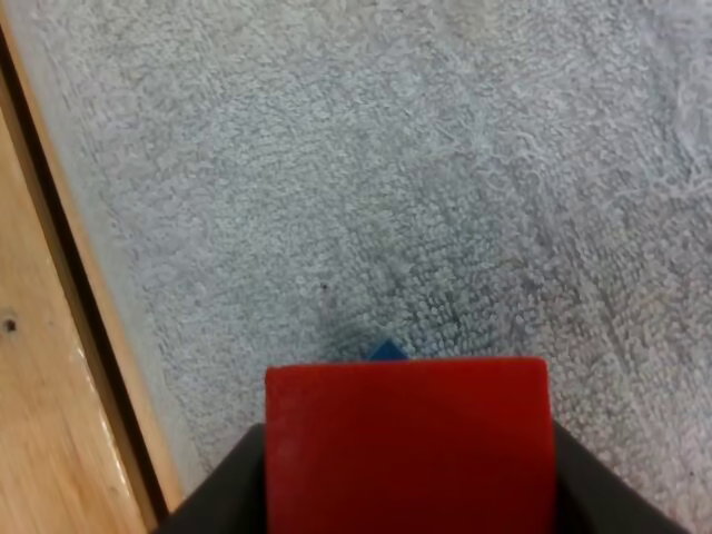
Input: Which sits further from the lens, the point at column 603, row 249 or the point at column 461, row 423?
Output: The point at column 603, row 249
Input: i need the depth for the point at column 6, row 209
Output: About 6.9 inches
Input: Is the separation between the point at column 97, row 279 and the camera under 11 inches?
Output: Yes
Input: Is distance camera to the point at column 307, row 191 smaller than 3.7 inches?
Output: No
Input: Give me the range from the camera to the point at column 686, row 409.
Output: About 6.7 inches
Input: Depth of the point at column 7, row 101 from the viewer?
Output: About 7.0 inches
